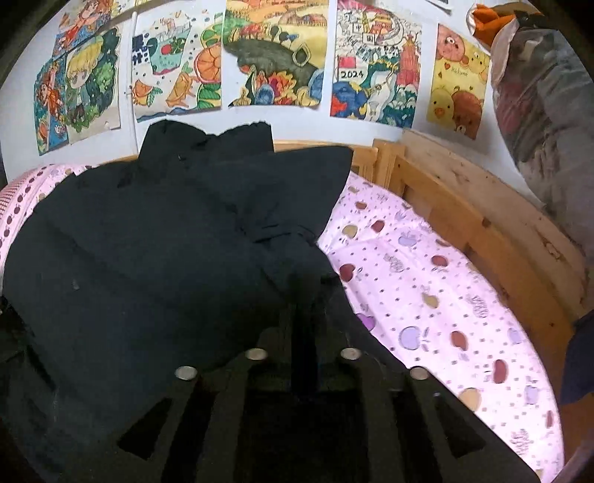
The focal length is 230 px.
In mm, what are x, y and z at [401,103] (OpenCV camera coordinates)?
(289, -414, 493)

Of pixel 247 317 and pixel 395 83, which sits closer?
pixel 247 317

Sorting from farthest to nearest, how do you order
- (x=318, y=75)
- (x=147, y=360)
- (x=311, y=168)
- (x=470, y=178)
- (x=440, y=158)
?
1. (x=318, y=75)
2. (x=440, y=158)
3. (x=470, y=178)
4. (x=311, y=168)
5. (x=147, y=360)

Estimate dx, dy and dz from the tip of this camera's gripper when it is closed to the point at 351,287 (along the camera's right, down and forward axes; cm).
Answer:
(4.6, -0.5, 6.5)

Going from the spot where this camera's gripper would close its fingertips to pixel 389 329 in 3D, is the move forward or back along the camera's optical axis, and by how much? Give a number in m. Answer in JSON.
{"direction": "forward", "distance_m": 0.025}

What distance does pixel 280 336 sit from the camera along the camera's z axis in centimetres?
8.8

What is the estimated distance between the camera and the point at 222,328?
0.128 metres

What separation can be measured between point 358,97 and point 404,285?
52.9cm

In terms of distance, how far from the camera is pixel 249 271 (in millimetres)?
156

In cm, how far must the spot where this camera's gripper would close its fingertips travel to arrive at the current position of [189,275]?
7.8

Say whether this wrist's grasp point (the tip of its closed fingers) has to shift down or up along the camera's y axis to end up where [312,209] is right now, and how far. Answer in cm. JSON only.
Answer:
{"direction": "up", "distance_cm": 7.5}

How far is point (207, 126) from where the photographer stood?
1.618ft

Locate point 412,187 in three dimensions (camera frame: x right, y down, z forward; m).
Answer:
(0.263, -0.146, 0.465)

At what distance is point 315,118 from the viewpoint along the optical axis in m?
0.518

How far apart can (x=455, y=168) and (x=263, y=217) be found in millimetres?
398

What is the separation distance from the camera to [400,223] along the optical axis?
0.261 m

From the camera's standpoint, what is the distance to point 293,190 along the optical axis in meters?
0.205

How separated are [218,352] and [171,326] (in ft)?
0.111

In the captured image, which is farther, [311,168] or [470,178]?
[470,178]

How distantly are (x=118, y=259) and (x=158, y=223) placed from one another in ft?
0.151

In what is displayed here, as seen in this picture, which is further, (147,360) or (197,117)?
(197,117)

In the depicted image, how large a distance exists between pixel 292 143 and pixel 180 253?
438 millimetres

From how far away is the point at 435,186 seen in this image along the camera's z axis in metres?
0.396

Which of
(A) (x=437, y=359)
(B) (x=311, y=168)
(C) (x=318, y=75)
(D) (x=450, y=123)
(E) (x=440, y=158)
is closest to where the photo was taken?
(A) (x=437, y=359)

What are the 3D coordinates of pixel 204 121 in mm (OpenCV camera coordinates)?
(-241, -334, 483)

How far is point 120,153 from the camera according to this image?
1.562ft

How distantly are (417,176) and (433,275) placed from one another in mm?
354
